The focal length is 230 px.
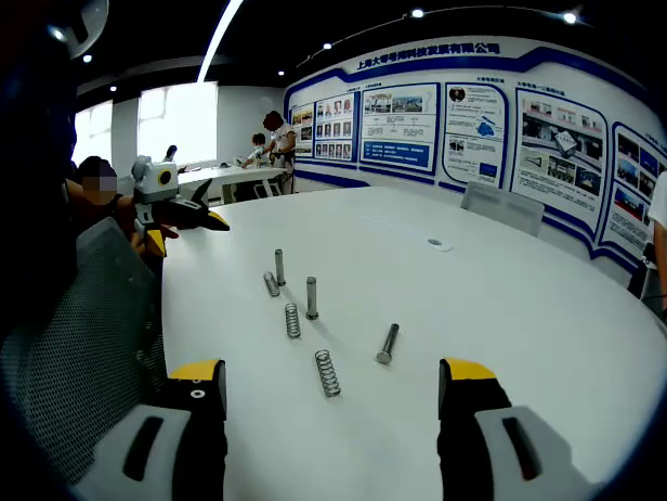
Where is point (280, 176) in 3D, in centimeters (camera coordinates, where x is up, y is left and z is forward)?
(87.9, 62.0, 255.5)

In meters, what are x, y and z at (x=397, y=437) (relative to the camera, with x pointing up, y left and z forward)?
(-0.160, -0.055, 0.141)

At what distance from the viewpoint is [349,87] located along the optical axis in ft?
8.66

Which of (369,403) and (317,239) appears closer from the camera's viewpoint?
(369,403)

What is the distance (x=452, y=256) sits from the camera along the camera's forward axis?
0.48m

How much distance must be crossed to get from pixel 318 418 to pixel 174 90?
16.381ft

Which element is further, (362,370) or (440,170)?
(440,170)

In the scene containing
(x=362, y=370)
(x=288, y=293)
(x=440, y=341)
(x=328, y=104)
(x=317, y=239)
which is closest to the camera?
(x=362, y=370)

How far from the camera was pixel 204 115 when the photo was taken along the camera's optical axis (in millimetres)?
3252

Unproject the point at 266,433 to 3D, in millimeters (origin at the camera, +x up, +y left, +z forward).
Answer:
(-154, 56, 142)

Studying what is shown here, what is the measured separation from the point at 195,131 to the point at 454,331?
4704 millimetres

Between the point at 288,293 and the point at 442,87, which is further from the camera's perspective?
the point at 442,87

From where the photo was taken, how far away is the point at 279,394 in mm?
182

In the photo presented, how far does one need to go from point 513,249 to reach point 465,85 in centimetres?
198.2

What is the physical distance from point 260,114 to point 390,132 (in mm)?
2991

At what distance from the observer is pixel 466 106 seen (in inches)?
62.36

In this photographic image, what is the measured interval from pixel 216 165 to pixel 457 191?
4.08 meters

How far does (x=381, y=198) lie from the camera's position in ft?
3.21

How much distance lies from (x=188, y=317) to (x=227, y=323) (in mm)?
64

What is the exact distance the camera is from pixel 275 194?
2509 millimetres

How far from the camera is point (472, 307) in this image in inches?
12.11

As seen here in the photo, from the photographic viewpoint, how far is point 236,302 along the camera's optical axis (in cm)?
30.4

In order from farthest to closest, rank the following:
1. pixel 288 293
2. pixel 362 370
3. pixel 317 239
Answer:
pixel 317 239, pixel 288 293, pixel 362 370
